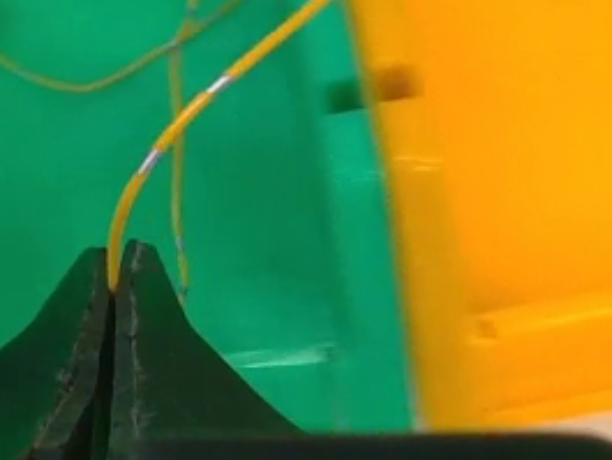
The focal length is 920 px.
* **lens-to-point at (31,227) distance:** 246 millimetres
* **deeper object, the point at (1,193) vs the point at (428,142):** the point at (1,193)
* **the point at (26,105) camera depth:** 258 millimetres
